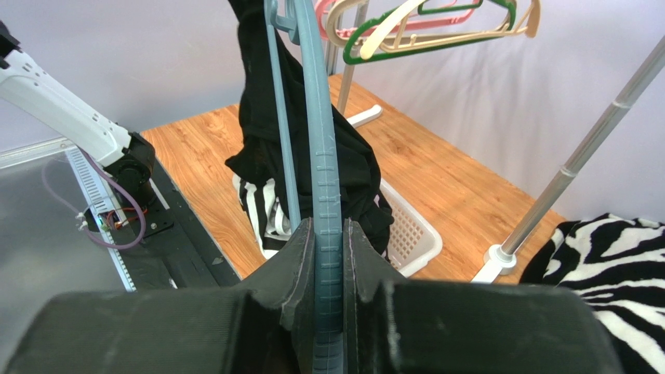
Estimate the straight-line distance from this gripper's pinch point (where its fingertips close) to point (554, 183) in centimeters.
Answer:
52.9

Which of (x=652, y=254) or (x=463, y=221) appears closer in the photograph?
(x=652, y=254)

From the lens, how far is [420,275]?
649 millimetres

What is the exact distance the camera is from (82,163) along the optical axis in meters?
0.757

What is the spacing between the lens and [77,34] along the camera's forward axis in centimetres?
71.8

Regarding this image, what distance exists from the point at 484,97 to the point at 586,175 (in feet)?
0.961

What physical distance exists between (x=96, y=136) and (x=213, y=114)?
1.430 feet

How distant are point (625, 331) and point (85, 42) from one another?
109.4cm

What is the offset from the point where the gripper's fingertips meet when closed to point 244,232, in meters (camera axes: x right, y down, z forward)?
(-0.170, 0.078, 0.532)

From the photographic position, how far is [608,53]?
0.632m

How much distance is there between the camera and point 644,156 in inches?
25.69

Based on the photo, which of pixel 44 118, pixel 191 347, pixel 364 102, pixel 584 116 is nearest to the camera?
pixel 191 347

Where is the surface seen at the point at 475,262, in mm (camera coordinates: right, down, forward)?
(304, 158, 691)

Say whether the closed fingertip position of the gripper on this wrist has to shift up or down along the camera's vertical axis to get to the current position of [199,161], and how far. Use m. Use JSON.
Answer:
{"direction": "up", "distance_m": 0.076}

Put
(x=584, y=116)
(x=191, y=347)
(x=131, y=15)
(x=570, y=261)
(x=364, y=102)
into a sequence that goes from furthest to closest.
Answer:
(x=364, y=102) > (x=131, y=15) > (x=584, y=116) > (x=570, y=261) > (x=191, y=347)

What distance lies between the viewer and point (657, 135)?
2.052 ft

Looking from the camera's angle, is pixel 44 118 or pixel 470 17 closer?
pixel 44 118

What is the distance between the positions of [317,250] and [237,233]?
0.592m

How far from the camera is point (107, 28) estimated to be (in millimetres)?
745

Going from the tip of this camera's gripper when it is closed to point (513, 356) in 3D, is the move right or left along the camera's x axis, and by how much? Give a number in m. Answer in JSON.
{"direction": "right", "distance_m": 0.017}

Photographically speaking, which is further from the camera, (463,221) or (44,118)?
(463,221)

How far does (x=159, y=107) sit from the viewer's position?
0.921 metres

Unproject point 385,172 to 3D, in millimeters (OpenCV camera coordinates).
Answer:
(146, -34, 860)

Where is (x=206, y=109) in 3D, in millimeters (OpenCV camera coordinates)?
(-372, -232, 1019)

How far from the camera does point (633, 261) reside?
532mm

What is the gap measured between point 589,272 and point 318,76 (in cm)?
64.5
